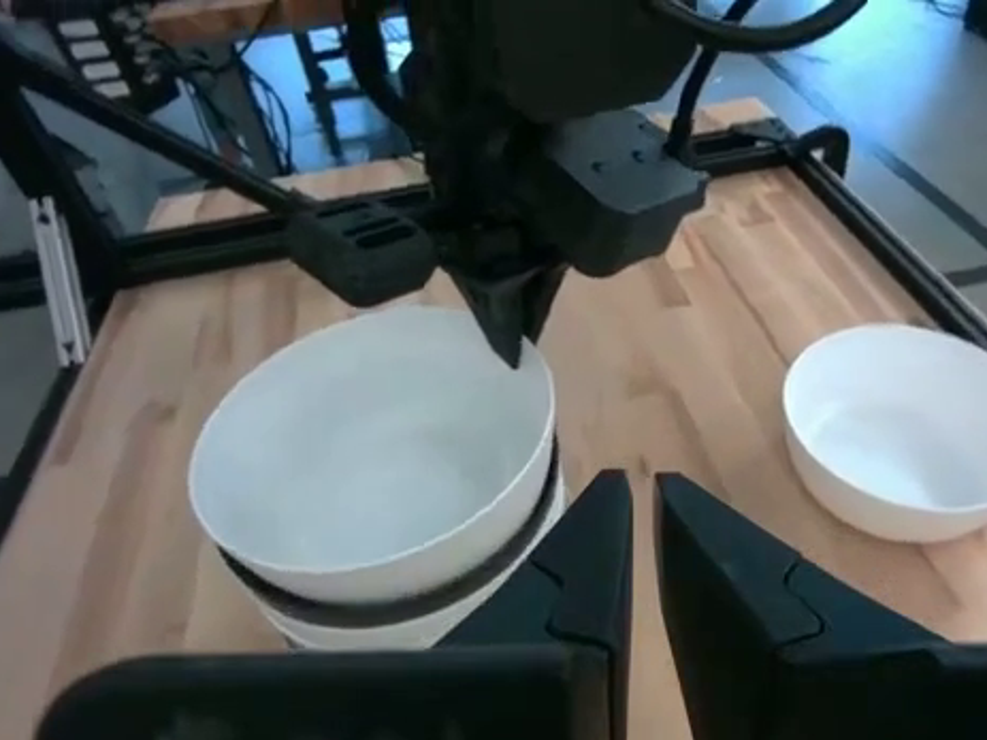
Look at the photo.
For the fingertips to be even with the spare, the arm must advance 355 millimeters.
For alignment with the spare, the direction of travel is right.
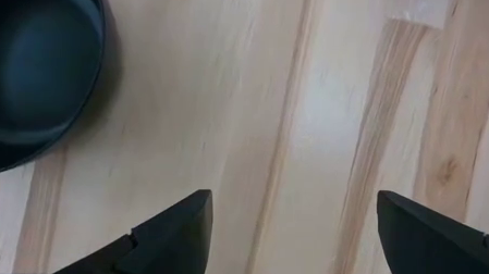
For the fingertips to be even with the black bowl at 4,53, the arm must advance 177 millimeters.
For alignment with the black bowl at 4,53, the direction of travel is left.
